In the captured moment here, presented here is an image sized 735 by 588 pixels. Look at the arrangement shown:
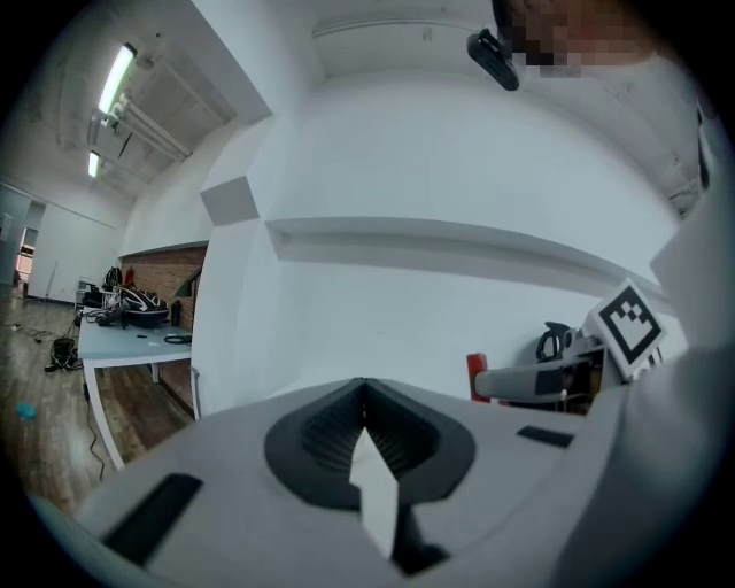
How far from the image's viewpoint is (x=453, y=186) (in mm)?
570

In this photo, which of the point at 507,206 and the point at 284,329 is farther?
the point at 284,329

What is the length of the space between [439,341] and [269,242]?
0.889 metres

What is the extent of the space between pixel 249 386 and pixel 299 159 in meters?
1.169

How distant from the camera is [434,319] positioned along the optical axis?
67.2 cm

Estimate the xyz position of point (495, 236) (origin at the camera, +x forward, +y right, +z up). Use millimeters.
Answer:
(572, 508, 230)

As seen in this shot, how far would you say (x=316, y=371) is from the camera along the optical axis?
2.392 feet

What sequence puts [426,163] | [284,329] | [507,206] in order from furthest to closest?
[284,329], [426,163], [507,206]

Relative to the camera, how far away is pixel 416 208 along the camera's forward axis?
1.915 feet

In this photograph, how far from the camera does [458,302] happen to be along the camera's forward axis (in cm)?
66.2

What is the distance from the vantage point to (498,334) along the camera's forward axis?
0.616 meters

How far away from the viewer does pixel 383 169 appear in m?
0.633

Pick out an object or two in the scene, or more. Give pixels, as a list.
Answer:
- meat [477, 362]

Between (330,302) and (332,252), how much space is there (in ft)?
0.774

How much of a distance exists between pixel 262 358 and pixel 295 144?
118.4 centimetres

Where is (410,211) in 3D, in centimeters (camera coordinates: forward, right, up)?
(58.7, 16.0, 30.0)

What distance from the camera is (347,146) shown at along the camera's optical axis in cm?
68.8

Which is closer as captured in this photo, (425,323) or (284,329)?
(425,323)
